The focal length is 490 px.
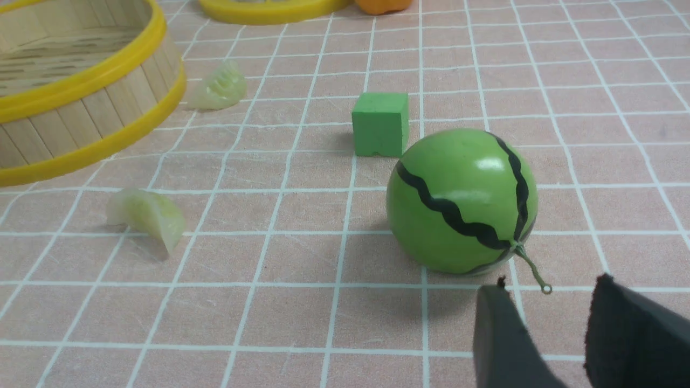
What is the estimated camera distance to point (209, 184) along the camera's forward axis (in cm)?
35.7

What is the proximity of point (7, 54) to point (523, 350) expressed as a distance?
1.822 ft

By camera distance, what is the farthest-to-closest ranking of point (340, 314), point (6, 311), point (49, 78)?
point (49, 78) → point (6, 311) → point (340, 314)

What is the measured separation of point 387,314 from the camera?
0.859 ft

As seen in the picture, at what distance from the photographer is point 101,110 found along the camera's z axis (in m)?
0.369

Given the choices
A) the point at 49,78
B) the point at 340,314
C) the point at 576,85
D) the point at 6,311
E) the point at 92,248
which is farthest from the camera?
the point at 49,78

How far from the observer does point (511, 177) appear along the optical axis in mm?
227

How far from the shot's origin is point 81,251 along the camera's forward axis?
321 millimetres

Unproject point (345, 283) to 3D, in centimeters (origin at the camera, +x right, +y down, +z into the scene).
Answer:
(-0.5, 4.6, 28.0)

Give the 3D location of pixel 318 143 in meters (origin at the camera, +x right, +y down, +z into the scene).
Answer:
(-0.029, -0.047, 0.379)

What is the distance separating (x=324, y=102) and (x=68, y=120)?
0.195 meters

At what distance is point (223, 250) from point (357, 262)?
8.6cm

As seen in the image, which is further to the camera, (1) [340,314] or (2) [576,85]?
(2) [576,85]

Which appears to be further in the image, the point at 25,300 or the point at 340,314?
the point at 25,300

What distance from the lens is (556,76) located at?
1.347ft

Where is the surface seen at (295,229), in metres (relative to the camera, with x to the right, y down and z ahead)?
(-0.039, 0.017, 0.315)

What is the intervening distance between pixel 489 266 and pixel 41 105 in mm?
316

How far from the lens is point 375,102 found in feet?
1.112

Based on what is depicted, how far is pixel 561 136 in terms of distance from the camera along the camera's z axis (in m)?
0.354

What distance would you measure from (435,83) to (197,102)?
210mm

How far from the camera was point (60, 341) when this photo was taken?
271mm

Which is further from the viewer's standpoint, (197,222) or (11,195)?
(11,195)

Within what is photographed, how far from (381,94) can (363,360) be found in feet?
0.614
